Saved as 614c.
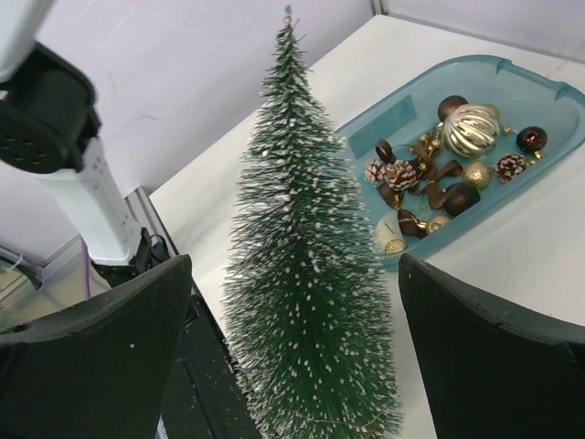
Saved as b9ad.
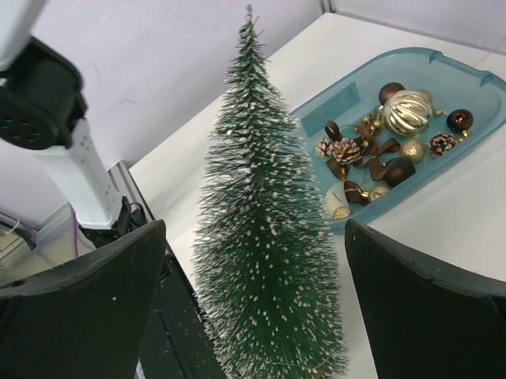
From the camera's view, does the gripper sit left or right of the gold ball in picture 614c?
Left
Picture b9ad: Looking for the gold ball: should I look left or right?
Right
